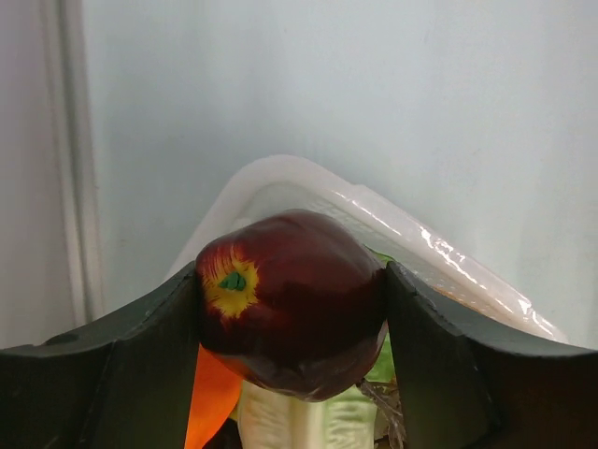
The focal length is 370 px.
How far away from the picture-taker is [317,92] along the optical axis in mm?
287

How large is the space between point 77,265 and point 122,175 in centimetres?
7.9

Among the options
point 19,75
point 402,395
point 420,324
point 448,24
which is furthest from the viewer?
point 448,24

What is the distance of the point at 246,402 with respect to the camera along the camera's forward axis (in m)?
0.207

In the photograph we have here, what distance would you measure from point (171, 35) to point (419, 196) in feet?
0.764

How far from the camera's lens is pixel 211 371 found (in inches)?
7.01

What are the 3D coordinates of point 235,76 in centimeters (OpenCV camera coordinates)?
(-5.0, -11.5, 27.6)

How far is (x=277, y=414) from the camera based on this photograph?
0.657 ft

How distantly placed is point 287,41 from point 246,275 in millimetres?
223

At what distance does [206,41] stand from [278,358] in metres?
0.244

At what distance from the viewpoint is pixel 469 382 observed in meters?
0.075

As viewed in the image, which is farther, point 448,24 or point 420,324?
point 448,24

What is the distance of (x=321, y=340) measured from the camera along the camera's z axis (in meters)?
0.120

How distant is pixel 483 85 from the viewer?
0.306 m

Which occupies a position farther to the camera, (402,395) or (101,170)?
(101,170)

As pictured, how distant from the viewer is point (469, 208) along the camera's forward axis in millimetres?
325

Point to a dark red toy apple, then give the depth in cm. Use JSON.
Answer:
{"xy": [290, 299], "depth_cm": 11.6}

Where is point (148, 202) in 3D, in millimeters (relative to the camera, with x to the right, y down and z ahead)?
(-120, -19, 282)
